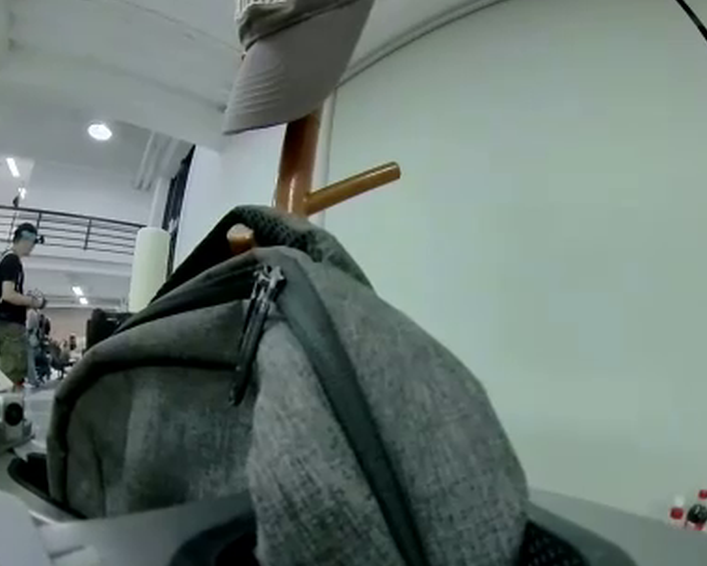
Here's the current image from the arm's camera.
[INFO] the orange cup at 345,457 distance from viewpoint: orange cup not visible
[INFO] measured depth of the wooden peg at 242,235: 0.168 m
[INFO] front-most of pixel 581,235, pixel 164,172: pixel 581,235
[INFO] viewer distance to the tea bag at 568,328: not in the image
